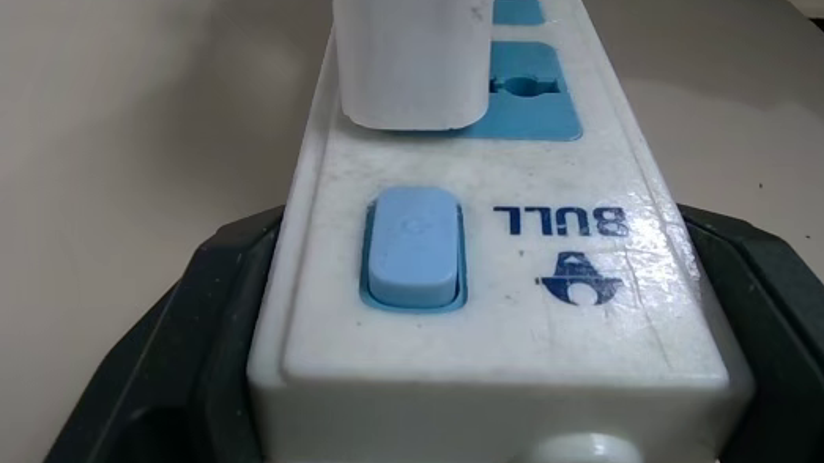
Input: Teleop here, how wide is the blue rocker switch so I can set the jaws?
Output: Roughly 13 mm.
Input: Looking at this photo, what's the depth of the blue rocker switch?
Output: Roughly 77 mm.
